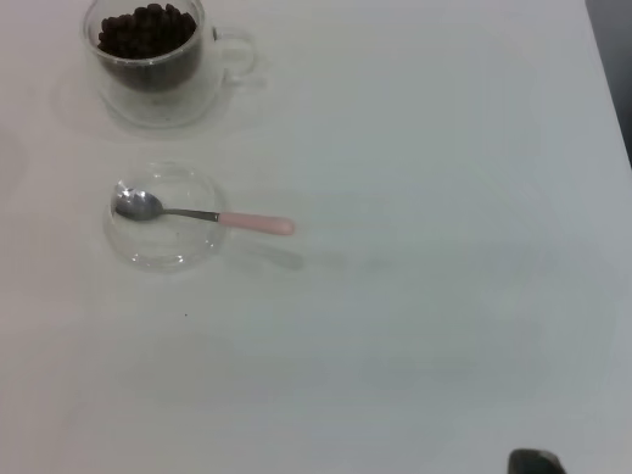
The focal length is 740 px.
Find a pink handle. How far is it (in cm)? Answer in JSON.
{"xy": [280, 226], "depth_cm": 52.7}
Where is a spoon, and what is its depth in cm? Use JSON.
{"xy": [134, 204], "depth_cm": 53.6}
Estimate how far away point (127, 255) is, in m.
0.520
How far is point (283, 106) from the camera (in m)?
0.590
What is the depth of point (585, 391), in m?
0.484
